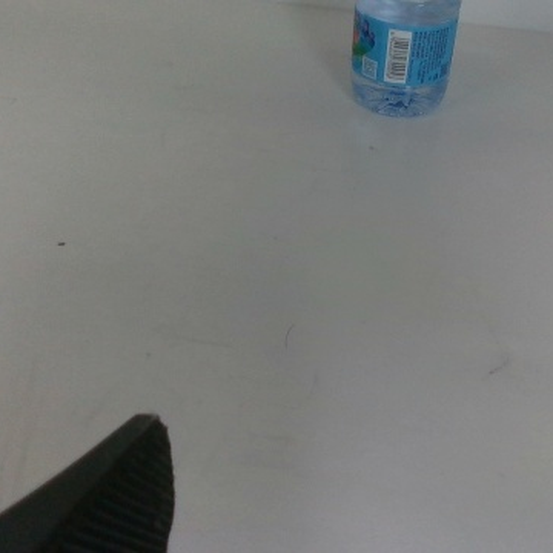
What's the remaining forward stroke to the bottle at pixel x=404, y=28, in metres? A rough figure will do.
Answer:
0.36 metres ahead.
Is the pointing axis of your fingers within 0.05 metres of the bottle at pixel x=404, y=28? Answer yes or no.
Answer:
No
